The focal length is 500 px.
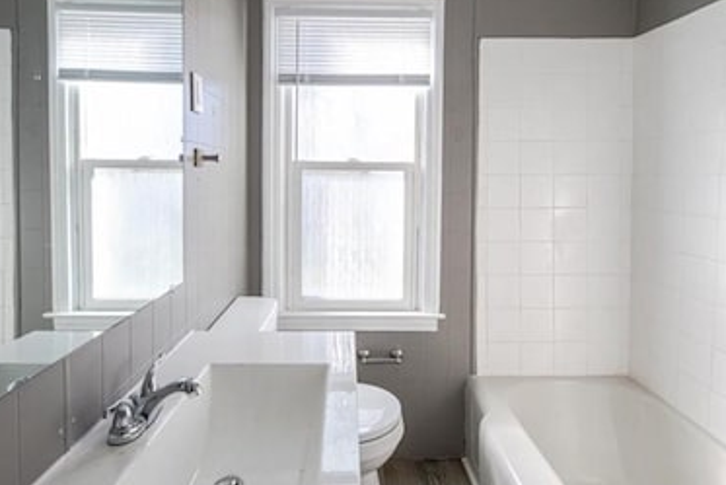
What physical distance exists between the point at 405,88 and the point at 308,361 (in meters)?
1.46

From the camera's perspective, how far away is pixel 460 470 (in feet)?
8.11

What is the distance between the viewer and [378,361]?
2460mm

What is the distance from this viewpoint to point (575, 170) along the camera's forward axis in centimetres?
237

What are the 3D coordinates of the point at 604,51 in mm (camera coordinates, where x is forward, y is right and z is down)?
(2310, 1140, -908)

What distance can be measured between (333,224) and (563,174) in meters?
1.12

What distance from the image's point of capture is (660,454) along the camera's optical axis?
2.20 meters

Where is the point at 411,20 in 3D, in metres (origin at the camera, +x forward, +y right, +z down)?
(2.29, 0.23, -1.06)

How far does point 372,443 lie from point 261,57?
169 cm

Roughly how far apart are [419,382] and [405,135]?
46.5 inches

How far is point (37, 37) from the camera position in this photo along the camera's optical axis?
0.80 m

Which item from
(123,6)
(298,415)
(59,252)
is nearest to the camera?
(59,252)

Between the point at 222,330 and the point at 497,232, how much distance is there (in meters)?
1.33

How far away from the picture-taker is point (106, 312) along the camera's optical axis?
1.07 meters

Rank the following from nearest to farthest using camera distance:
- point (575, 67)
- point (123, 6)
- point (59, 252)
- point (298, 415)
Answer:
point (59, 252), point (123, 6), point (298, 415), point (575, 67)

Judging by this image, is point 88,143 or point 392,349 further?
point 392,349

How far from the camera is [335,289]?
8.21 ft

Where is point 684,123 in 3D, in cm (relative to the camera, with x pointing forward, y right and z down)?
(202, 130, -49)

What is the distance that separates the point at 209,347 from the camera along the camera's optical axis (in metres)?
1.52

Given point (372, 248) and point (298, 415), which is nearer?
point (298, 415)

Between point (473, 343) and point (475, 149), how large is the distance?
0.92m

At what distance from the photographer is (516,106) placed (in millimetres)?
2319

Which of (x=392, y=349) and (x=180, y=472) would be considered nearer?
(x=180, y=472)
